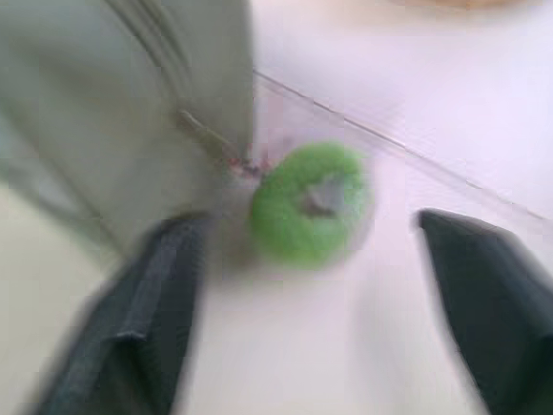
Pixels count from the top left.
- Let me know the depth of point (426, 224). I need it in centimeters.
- 9.7 cm or so.
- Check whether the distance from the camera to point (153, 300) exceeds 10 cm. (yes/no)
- no
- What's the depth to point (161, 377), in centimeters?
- Somewhere near 6.3 cm.
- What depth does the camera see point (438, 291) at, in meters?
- It's about 0.091 m away.
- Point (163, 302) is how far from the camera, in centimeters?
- It's about 6.5 cm away.
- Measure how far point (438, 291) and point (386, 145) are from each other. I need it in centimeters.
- Around 13.3 cm, point to point.
